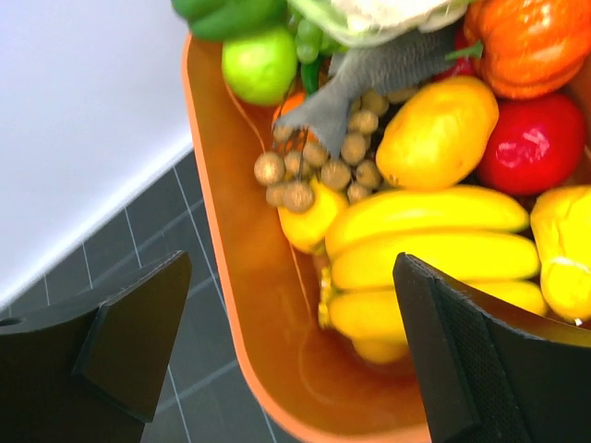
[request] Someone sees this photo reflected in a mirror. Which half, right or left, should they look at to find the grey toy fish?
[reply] Left.
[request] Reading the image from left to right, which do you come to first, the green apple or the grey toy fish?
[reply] The green apple.
